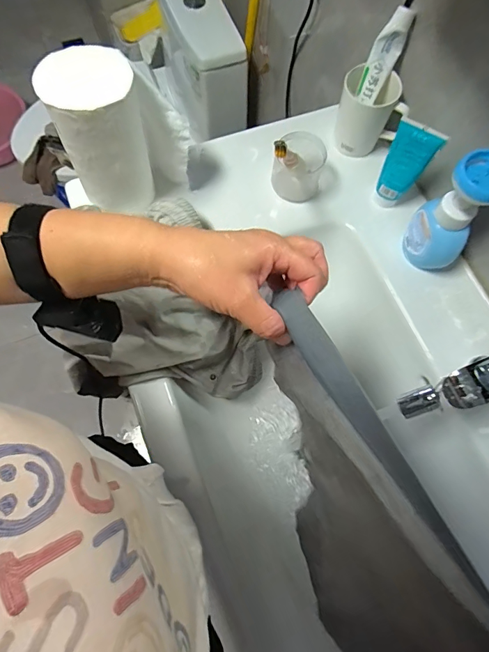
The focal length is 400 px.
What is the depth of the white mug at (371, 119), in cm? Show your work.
Edge pixels: (363, 63), (363, 157)
Actual size ≈ 14.4 cm
Size in the image = 157 - 63 = 94 px
Distance from the camera = focal length * actual size / size in the image = 400 * 14.4 / 94 = 61.3 cm
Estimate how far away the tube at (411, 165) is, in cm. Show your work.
Edge pixels: (423, 125), (387, 207)
Actual size ≈ 12.7 cm
Size in the image = sqrt((423 - 387)^2 + (207 - 125)^2) = 90 px
Distance from the camera = focal length * actual size / size in the image = 400 * 12.7 / 90 = 56.4 cm
